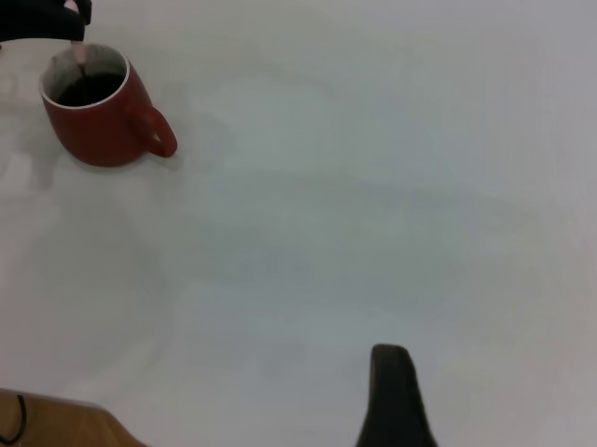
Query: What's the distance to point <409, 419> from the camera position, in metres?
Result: 0.094 m
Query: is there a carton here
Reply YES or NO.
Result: NO
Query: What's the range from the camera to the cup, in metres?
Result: 0.527 m
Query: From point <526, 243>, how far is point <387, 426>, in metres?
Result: 0.490 m
